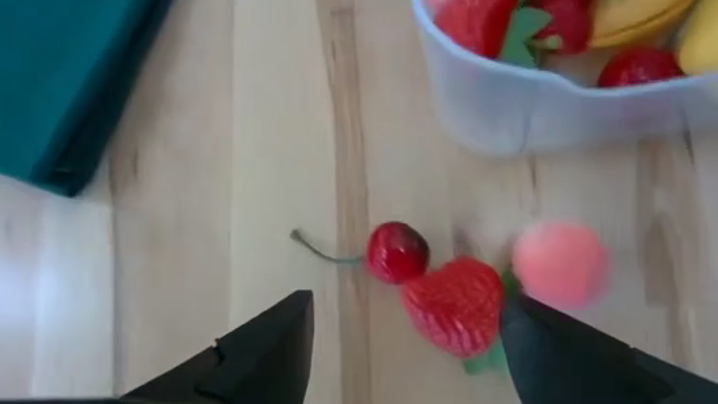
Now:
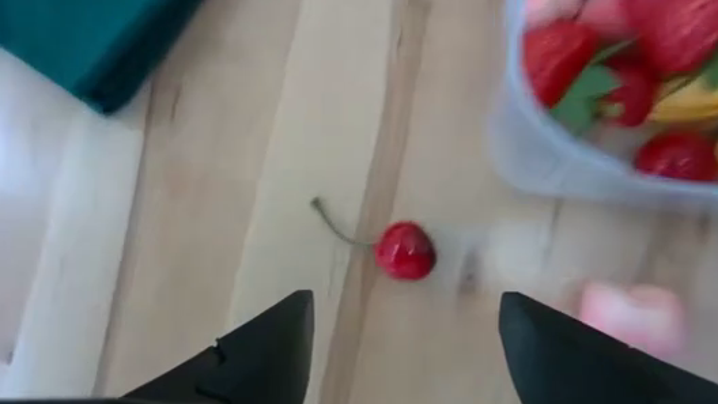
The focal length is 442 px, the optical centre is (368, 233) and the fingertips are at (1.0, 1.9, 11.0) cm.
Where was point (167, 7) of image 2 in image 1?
[116, 63]
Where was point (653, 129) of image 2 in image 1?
[603, 59]
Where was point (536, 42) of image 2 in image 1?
[458, 10]
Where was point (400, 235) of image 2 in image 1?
[385, 238]
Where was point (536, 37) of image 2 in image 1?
[456, 5]
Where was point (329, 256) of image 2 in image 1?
[319, 280]
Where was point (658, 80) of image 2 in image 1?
[589, 1]
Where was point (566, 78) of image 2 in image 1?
[498, 29]
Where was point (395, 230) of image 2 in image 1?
[378, 235]
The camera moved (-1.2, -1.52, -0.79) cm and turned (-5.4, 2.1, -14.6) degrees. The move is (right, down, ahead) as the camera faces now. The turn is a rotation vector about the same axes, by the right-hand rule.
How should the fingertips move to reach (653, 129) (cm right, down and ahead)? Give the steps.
In image 1: (603, 59)
Lens distortion: small
With the camera's turn undone = (603, 59) rotated by (5.4, -2.1, 14.6) degrees = (632, 79)
Disparity in y = 79 - 129 = -50 px
Pixels from centre = 79 - 233 = -154 px
Depth = (focal length * move down - pixels from centre * move ahead) / disparity = (442 * (-1.52) - (-154) * (-0.79)) / (-50) = (-671.84 - 121.66) / (-50) = -793.5 / (-50) = 15.9 cm
Right of the camera ~ 10.4 cm
Down from the camera ~ -3.8 cm
From the fingertips = (right, down, depth) - fingertips = (10.4, -3.8, 15.9) - (1.0, 1.9, 11.0) = (9.4, -5.7, 4.9) cm
If I closed now, would that point be between the fingertips? no
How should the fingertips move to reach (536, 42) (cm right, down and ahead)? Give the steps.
In image 1: (458, 10)
Lens distortion: small
With the camera's turn undone = (458, 10) rotated by (5.4, -2.1, 14.6) degrees = (506, -12)
Disparity in y = -12 - 42 = -54 px
Pixels from centre = -12 - 233 = -245 px
Depth = (focal length * move down - pixels from centre * move ahead) / disparity = (442 * (-1.52) - (-245) * (-0.79)) / (-54) = (-671.84 - 193.55) / (-54) = -865.39 / (-54) = 16.0 cm
Right of the camera = (x - centre x) * depth / focal length = (536 - 368) * 16.0 / 442 = 6.1 cm
Down from the camera = (y - centre y) * depth / focal length = (42 - 233) * 16.0 / 442 = -6.9 cm
From the fingertips = (right, down, depth) - fingertips = (6.1, -6.9, 16.0) - (1.0, 1.9, 11.0) = (5.1, -8.8, 5.0) cm
If I closed now, would that point be between the fingertips? no
